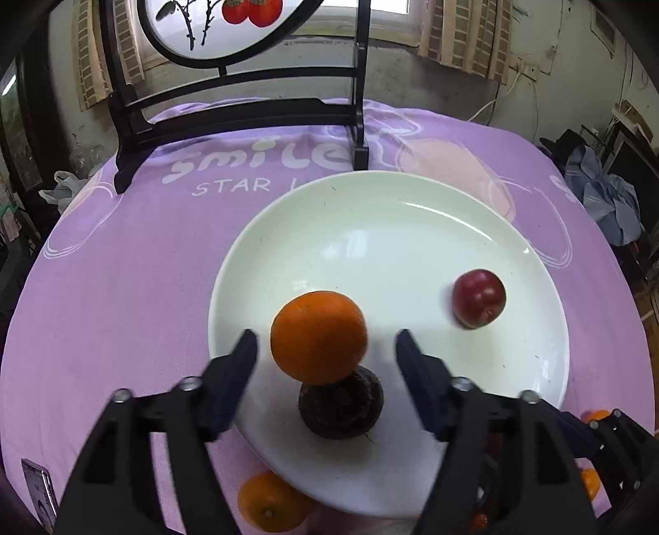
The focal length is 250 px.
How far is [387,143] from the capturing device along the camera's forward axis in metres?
0.311

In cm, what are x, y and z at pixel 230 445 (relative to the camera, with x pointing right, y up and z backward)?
(-5.7, -10.5, -11.7)

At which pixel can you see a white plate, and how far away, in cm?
(411, 231), 20.8 cm

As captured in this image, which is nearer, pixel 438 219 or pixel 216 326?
pixel 216 326

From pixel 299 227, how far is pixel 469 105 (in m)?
1.022

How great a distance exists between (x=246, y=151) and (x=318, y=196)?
155 millimetres

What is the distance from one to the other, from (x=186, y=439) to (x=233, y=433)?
9.2 centimetres

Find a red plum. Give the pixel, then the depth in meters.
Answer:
[479,297], 0.136 meters

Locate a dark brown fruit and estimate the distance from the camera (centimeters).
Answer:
(342, 405), 11.0 centimeters

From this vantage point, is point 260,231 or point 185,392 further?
point 260,231

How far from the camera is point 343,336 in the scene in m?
0.094

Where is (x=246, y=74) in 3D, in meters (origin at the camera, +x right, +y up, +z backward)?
(-0.097, 0.241, -0.230)

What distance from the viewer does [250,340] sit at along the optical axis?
10.2 cm

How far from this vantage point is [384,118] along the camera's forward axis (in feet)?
1.151

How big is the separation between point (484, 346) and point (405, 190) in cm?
14.9

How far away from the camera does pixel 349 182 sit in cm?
21.1

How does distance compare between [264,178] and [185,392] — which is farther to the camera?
[264,178]

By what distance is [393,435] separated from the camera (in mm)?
119

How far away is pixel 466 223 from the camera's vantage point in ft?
0.676

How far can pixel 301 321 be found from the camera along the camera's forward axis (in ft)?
0.311

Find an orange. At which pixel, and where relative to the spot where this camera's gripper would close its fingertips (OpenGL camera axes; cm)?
(320, 334), offset (-0.2, 1.1, 3.8)
